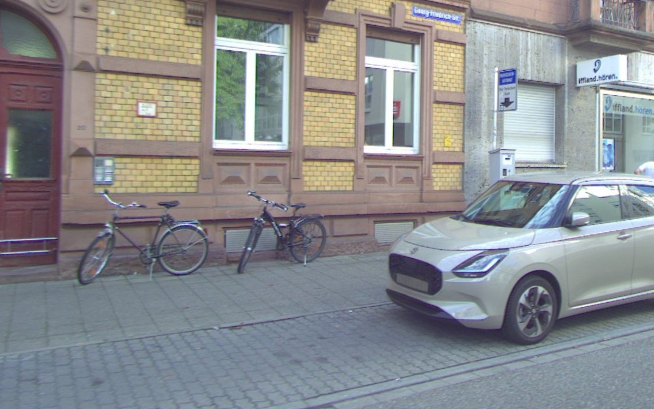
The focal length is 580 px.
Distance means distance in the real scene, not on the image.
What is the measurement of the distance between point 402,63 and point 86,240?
5.68 metres

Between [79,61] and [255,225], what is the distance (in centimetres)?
303

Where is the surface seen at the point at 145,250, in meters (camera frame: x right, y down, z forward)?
(-2.32, 0.55, 7.83)

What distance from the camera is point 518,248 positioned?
499 cm

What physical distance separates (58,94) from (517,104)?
8181mm

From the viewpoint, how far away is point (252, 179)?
8.91 meters

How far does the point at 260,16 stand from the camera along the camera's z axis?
8876 millimetres

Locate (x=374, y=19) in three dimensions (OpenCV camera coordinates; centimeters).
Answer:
(81, -301, 952)

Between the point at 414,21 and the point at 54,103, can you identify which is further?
the point at 414,21

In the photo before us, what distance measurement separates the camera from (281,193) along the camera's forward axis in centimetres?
902

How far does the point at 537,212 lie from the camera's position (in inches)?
275

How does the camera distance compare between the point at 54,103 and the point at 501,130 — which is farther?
the point at 501,130

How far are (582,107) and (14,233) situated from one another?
1051cm

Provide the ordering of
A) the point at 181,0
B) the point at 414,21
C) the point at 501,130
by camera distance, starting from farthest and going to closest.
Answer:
the point at 501,130 > the point at 414,21 > the point at 181,0

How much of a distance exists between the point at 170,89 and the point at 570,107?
8144 millimetres

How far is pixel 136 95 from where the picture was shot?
26.4 feet

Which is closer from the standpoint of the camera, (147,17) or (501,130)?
(147,17)

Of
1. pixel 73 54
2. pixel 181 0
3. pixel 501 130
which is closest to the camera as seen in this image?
pixel 73 54

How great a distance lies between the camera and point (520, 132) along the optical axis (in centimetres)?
1142

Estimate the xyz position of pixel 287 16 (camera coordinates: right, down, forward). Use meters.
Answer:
(-0.61, -2.83, 8.95)

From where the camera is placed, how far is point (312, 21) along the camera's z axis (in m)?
8.96

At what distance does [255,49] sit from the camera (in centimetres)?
891

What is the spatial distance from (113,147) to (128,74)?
0.97 metres
